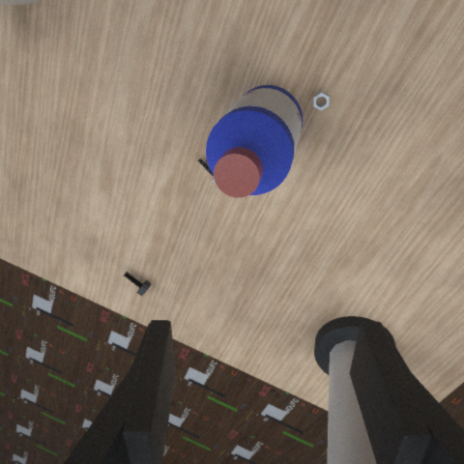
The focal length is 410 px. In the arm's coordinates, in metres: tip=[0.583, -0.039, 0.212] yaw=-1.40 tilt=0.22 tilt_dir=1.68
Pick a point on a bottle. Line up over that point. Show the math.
Bottle: pixel (255, 142)
Going straight down, the gripper lands at: (312, 120)
Error right in the image ≈ -0.032 m
Error up in the image ≈ 0.014 m, after correcting for the viewing angle (in raw pixels, the point is below the landing spot)
Image right, in the arm's axes = (cos(yaw), sin(yaw)) = (cos(-1.40), sin(-1.40)) = (0.170, -0.985)
Image up, in the arm's axes = (-sin(yaw), cos(yaw)) = (0.985, 0.170)
Move = error right × image right + error up × image up = -0.032 × (0.170, -0.985) + 0.014 × (0.985, 0.170) = (0.008, 0.034) m
New position = tip + move = (0.583, -0.039) + (0.008, 0.034) = (0.591, -0.005) m
Length of the move = √(0.008² + 0.034²) = 0.035 m
Lined up to begin with (within 0.02 m)? 0.035 ≥ 0.02, so no
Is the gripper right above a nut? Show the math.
Nut: pixel (324, 105)
Going straight down, the gripper lands at: (312, 120)
Error right in the image ≈ 0.009 m
Error up in the image ≈ 0.015 m
Image right, in the arm's axes = (cos(yaw), sin(yaw)) = (cos(-1.40), sin(-1.40)) = (0.170, -0.985)
Image up, in the arm's axes = (-sin(yaw), cos(yaw)) = (0.985, 0.170)
Move = error right × image right + error up × image up = 0.009 × (0.170, -0.985) + 0.015 × (0.985, 0.170) = (0.016, -0.006) m
New position = tip + move = (0.583, -0.039) + (0.016, -0.006) = (0.599, -0.045) m
Length of the move = √(0.016² + (-0.006)²) = 0.017 m
Lined up (within 0.02 m)? 0.017 < 0.02, so yes
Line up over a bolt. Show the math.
Bolt: pixel (207, 169)
Going straight down, the gripper lands at: (312, 120)
Error right in the image ≈ -0.096 m
Error up in the image ≈ -0.050 m
Image right, in the arm's axes = (cos(yaw), sin(yaw)) = (cos(-1.40), sin(-1.40)) = (0.170, -0.985)
Image up, in the arm's axes = (-sin(yaw), cos(yaw)) = (0.985, 0.170)
Move = error right × image right + error up × image up = -0.096 × (0.170, -0.985) + (-0.050) × (0.985, 0.170) = (-0.066, 0.086) m
New position = tip + move = (0.583, -0.039) + (-0.066, 0.086) = (0.517, 0.047) m
Length of the move = √((-0.066)² + 0.086²) = 0.108 m
Lined up to begin with (within 0.02 m)? 0.108 ≥ 0.02, so no
